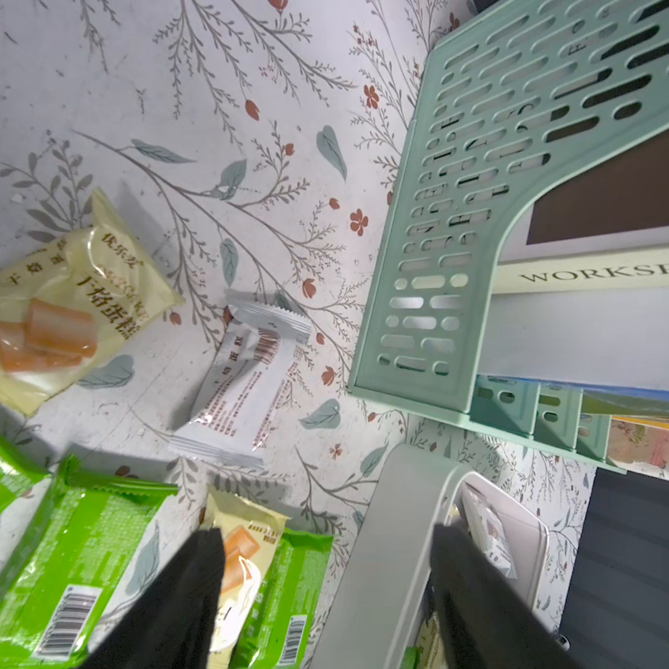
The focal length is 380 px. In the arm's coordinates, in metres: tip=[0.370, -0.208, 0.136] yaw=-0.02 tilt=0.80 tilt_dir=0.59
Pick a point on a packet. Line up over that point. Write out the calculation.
Packet: pixel (488, 532)
Going straight down, the gripper lands at: (174, 440)
Gap right in the image: about 0.259 m
Gap up in the image: about -0.123 m
Image right, in the arm's axes = (cos(yaw), sin(yaw)) = (cos(-0.02), sin(-0.02)) = (1.000, -0.020)
Image up, in the arm's axes = (-sin(yaw), cos(yaw)) = (0.020, 1.000)
Move = gap right * image right + gap up * image up = 0.259 * (1.000, -0.020) + (-0.123) * (0.020, 1.000) = (0.257, -0.128) m
New position = tip + move = (0.370, -0.208) + (0.257, -0.128) = (0.627, -0.336) m
Length of the move = sqrt(0.257^2 + (-0.128)^2) = 0.287 m
Lined up before the move (within 0.02 m)? 0.287 >= 0.02, so no
